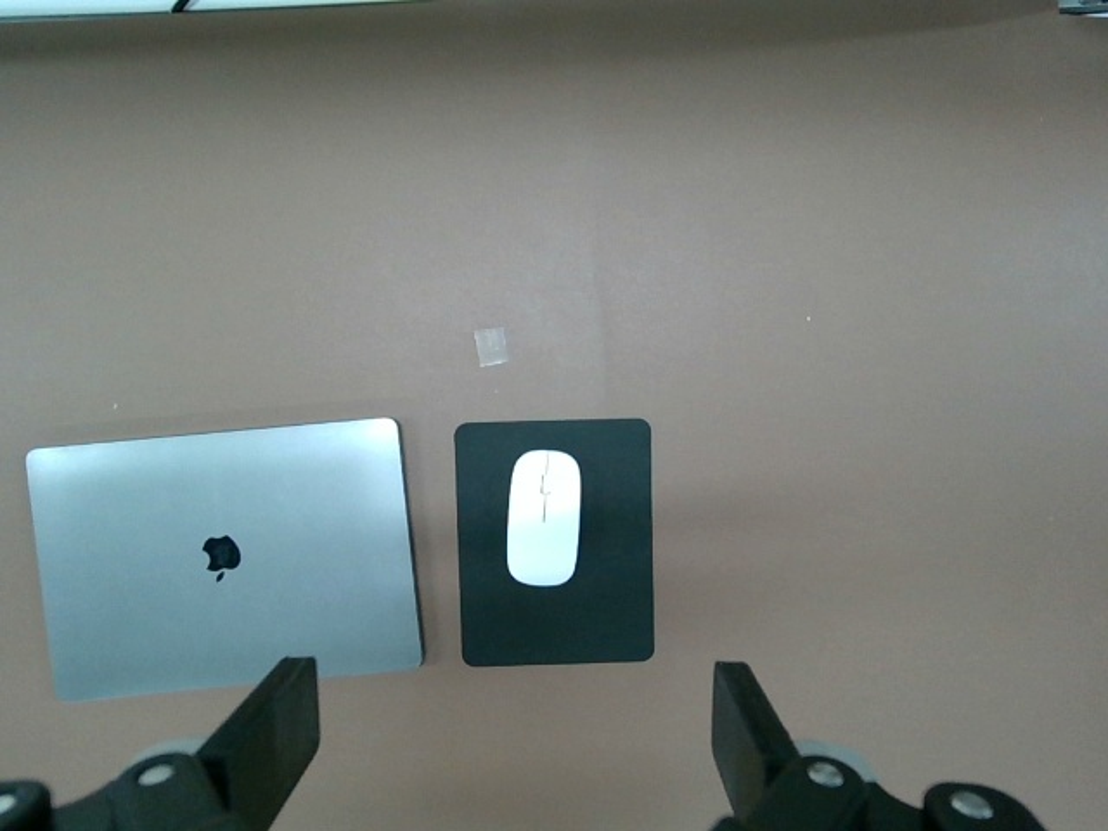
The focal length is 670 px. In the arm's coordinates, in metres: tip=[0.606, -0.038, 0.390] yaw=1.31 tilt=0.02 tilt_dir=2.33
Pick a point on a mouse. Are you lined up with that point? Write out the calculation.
Mouse: pixel (544, 497)
Going straight down, the gripper lands at: (543, 465)
Offset right in the image ≈ 0.001 m
Offset up in the image ≈ -0.026 m
Image right, in the arm's axes = (cos(yaw), sin(yaw)) = (cos(1.31), sin(1.31)) = (0.258, 0.966)
Image up, in the arm's axes = (-sin(yaw), cos(yaw)) = (-0.966, 0.258)
Move = offset right × image right + offset up × image up = 0.001 × (0.258, 0.966) + (-0.026) × (-0.966, 0.258) = (0.025, -0.006) m
Target = tip + move = (0.606, -0.038) + (0.025, -0.006) = (0.631, -0.044) m
Distance to move = √(0.025² + (-0.006)²) = 0.026 m
Lined up (within 0.02 m)? 0.026 ≥ 0.02, so no
